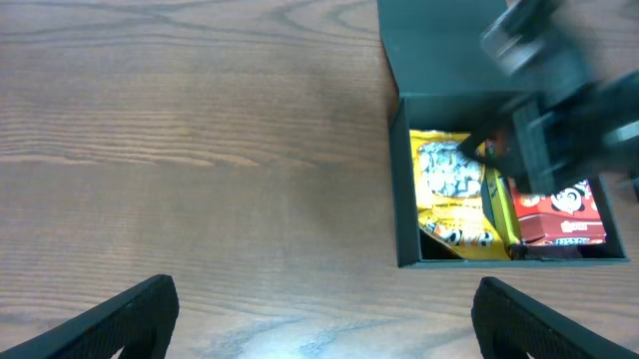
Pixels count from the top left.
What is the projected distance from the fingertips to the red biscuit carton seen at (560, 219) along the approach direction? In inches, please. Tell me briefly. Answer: About 7.5 inches.
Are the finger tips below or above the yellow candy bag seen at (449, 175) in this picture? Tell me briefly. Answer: In the picture, the finger tips are below the yellow candy bag seen at (449, 175).
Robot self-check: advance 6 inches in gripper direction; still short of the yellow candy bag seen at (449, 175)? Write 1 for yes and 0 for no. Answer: 1
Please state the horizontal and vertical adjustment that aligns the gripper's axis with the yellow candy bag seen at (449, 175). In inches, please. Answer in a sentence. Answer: In the gripper's frame, pointing the fingers straight at the yellow candy bag seen at (449, 175) calls for a shift of 5.8 inches to the right and 3.5 inches down.
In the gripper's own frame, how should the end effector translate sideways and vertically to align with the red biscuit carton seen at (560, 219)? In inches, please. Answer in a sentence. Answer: You'd move 9.0 inches to the right and 3.9 inches down.
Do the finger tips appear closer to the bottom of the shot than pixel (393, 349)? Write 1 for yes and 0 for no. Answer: 0.
